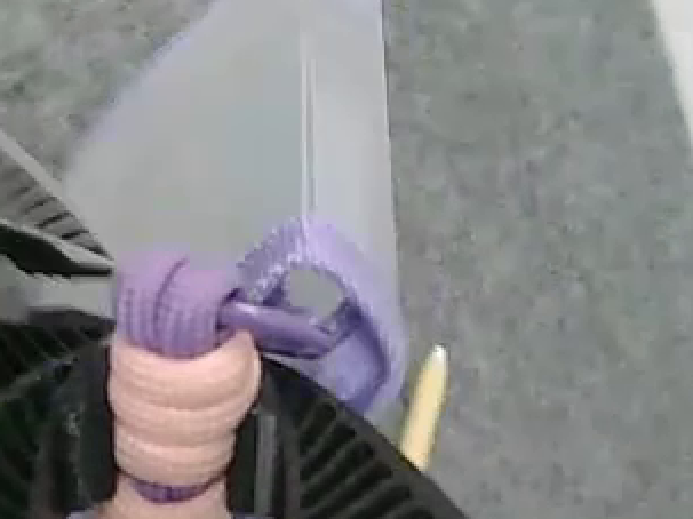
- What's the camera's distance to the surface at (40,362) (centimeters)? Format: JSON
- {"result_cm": 19.4}
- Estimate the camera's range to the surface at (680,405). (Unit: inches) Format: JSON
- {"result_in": 19.4}
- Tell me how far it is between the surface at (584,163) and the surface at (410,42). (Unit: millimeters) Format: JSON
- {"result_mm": 105}
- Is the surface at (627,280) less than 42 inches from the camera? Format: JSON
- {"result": true}
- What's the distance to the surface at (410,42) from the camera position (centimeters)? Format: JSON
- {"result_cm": 44.5}
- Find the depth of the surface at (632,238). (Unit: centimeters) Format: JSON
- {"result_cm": 49.6}
